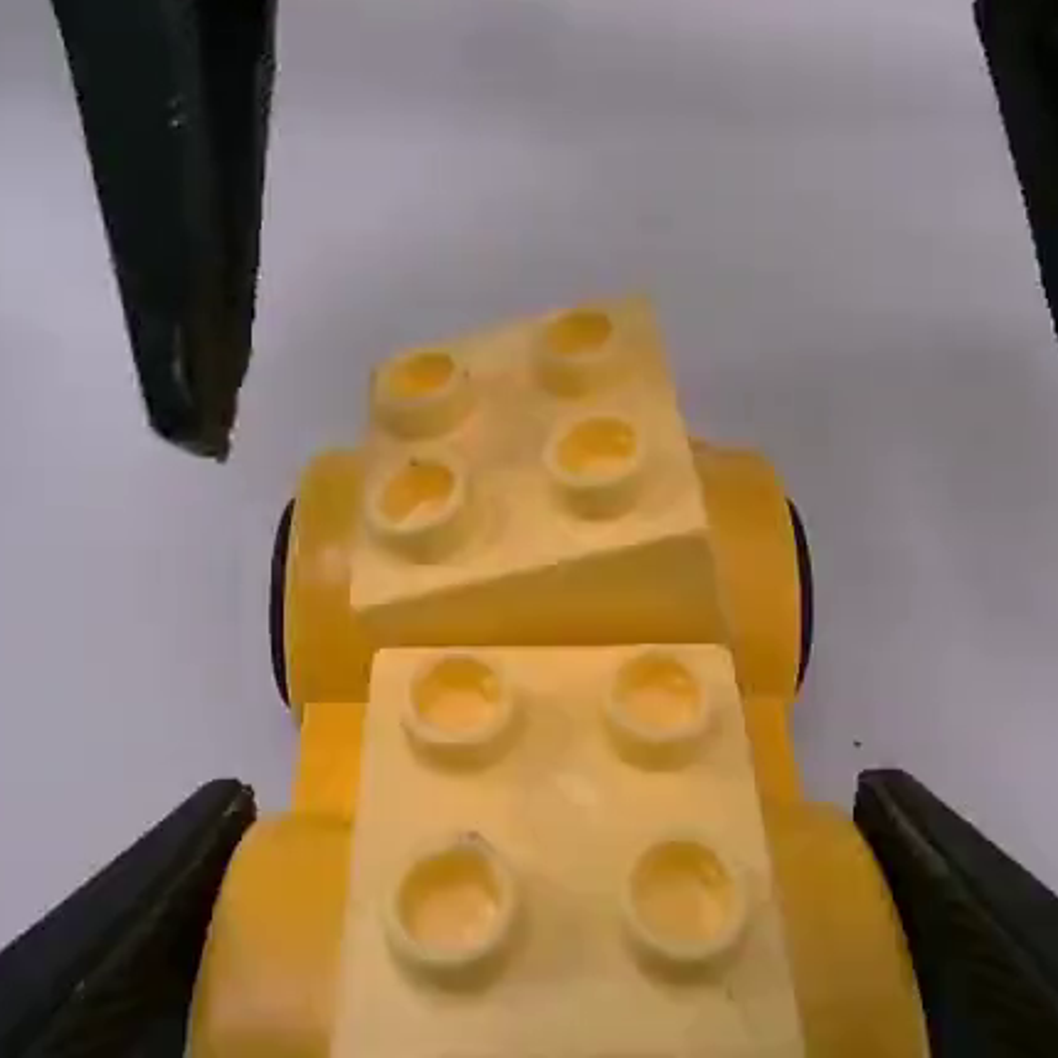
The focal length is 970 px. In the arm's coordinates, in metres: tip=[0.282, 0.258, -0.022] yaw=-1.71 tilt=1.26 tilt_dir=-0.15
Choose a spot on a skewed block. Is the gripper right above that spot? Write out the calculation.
Skewed block: pixel (531, 472)
Where the gripper would land: (567, 832)
Offset right in the picture ≈ -0.004 m
Offset up in the picture ≈ 0.020 m
Picture right, in the arm's axes = (cos(yaw), sin(yaw)) = (cos(-1.71), sin(-1.71)) = (-0.139, -0.990)
Picture up, in the arm's axes = (-sin(yaw), cos(yaw)) = (0.990, -0.139)
Move = offset right × picture right + offset up × picture up = -0.004 × (-0.139, -0.990) + 0.020 × (0.990, -0.139) = (0.020, 0.001) m
Goal = tip + move = (0.282, 0.258) + (0.020, 0.001) = (0.302, 0.259) m
Distance to move = √(0.020² + 0.001²) = 0.02002 m
Lined up (within 0.02 m)? 0.02002 ≥ 0.02, so no
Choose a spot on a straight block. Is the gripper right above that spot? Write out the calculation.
Straight block: pixel (558, 822)
Where the gripper would land: (567, 832)
Offset right in the picture ≈ -0.001 m
Offset up in the picture ≈ -0.010 m
Picture right, in the arm's axes = (cos(yaw), sin(yaw)) = (cos(-1.71), sin(-1.71)) = (-0.139, -0.990)
Picture up, in the arm's axes = (-sin(yaw), cos(yaw)) = (0.990, -0.139)
Move = offset right × picture right + offset up × picture up = -0.001 × (-0.139, -0.990) + (-0.010) × (0.990, -0.139) = (-0.010, 0.002) m
Goal = tip + move = (0.282, 0.258) + (-0.010, 0.002) = (0.272, 0.260) m
Distance to move = √((-0.010)² + 0.002²) = 0.010 m
Lined up (within 0.02 m)? 0.010 < 0.02, so yes
